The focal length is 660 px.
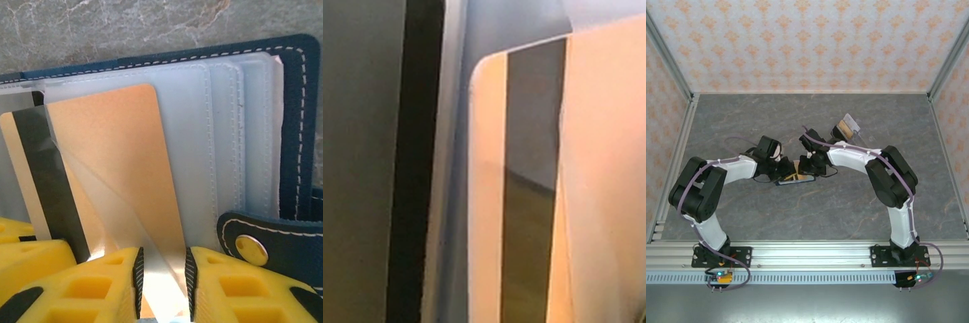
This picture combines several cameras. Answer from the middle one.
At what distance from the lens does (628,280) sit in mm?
117

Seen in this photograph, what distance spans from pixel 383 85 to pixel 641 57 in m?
0.04

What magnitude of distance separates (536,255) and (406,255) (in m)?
0.02

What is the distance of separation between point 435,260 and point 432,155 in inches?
0.64

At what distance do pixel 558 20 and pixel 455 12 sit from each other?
17mm

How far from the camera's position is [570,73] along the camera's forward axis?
0.293 ft

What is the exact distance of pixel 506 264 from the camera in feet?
0.28

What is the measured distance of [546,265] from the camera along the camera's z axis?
93 millimetres

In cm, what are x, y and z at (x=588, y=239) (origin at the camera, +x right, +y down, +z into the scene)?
(1.6, 1.2, 10.2)

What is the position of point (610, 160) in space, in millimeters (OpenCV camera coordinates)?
(20, 0, 103)

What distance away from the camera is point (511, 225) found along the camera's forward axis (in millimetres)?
84

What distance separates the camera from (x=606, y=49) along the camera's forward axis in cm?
9.6

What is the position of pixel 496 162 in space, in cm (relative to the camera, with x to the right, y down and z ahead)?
(0.2, 0.0, 7.9)

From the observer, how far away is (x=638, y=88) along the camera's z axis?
105 mm

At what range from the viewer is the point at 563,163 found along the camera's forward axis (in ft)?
0.30

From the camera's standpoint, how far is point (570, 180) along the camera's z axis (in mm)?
94

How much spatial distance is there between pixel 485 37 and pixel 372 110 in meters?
0.02
